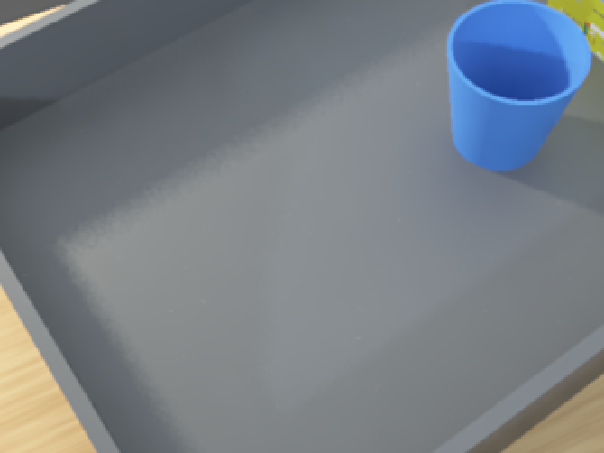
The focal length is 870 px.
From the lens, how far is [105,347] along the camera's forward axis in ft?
1.79

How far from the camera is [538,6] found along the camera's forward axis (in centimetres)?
56.8

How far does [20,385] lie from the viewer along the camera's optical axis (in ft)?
1.77

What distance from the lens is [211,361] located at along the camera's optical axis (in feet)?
1.77

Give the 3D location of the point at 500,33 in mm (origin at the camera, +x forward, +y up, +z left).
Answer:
(590, 131, -135)

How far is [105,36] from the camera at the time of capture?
0.64 meters

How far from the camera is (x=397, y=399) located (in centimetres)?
52.4

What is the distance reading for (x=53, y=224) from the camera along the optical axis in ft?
1.95

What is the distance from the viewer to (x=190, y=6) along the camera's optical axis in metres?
0.66

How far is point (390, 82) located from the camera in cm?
65.3
